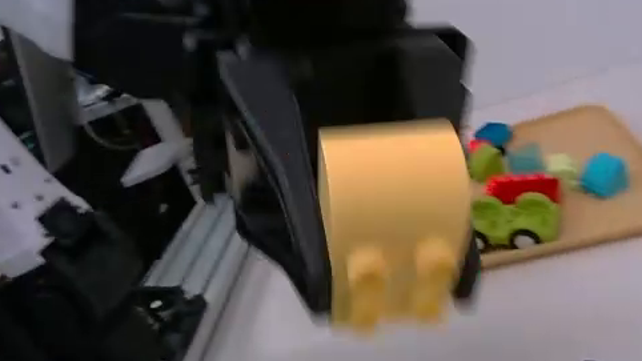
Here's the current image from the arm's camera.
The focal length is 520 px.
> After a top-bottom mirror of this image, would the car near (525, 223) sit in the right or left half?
Right.
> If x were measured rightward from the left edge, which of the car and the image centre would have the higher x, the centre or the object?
The object.
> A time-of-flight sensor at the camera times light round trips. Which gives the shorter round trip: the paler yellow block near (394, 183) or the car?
The paler yellow block.
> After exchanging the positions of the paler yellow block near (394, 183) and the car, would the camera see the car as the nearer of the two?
Yes.
